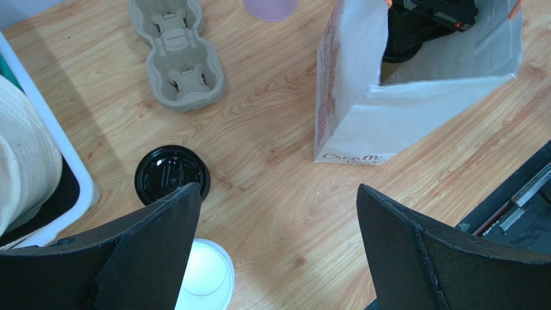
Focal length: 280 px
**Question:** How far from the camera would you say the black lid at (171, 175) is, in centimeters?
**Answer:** 36.3 centimeters

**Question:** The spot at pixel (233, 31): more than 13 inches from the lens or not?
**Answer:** Yes

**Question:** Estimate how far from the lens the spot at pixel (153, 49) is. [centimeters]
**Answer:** 40.9 centimeters

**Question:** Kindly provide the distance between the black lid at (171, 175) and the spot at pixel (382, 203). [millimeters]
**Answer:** 309 millimeters

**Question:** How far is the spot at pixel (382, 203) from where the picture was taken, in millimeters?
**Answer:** 113 millimeters

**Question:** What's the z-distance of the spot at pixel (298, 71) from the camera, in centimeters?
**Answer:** 49.6 centimeters

